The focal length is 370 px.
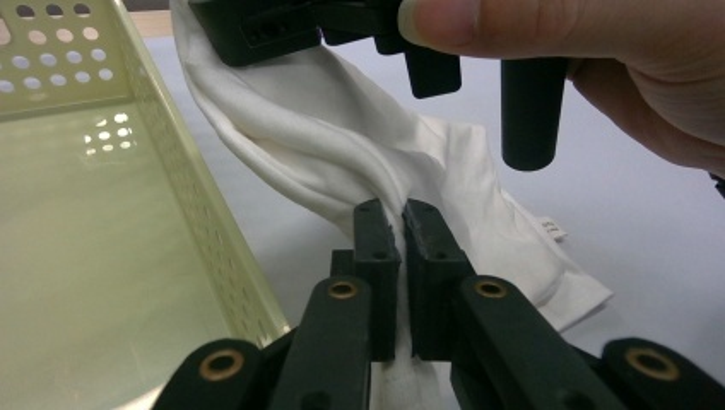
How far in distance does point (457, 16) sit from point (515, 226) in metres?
0.224

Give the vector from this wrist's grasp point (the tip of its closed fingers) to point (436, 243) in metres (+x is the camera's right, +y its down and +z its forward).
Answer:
(0.007, 0.001, -0.030)

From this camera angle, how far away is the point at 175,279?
214mm

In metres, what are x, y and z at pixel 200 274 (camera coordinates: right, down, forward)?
(-0.096, 0.041, 0.219)

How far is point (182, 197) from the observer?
223 mm

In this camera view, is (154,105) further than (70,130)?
No

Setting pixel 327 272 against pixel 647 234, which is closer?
pixel 327 272

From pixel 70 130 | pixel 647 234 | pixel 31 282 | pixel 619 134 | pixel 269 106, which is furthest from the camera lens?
pixel 619 134

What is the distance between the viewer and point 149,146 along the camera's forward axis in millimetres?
272

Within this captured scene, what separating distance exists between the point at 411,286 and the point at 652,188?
0.397m

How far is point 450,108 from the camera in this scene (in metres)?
0.385

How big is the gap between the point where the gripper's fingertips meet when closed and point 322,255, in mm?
139

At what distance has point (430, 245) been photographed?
0.083 metres

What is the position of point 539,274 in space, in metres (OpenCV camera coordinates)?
(0.122, 0.047, 0.254)

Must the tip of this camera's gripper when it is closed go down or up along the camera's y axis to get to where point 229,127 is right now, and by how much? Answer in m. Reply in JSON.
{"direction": "up", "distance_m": 0.031}

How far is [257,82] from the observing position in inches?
4.72

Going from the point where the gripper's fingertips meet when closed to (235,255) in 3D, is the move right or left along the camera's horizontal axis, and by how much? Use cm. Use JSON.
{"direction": "left", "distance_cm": 5.9}

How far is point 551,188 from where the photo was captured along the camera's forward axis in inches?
13.28

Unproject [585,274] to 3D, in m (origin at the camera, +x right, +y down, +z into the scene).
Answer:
(0.167, 0.051, 0.276)

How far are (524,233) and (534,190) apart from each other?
7.1 centimetres

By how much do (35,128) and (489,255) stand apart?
0.334 meters

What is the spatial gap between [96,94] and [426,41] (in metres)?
0.297

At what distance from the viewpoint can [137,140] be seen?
0.274 m

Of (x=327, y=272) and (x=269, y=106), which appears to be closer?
(x=269, y=106)

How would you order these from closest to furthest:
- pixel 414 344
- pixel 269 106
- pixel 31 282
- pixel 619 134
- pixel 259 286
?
pixel 414 344 < pixel 269 106 < pixel 259 286 < pixel 31 282 < pixel 619 134

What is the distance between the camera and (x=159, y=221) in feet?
0.773

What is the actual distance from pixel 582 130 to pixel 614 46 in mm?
379
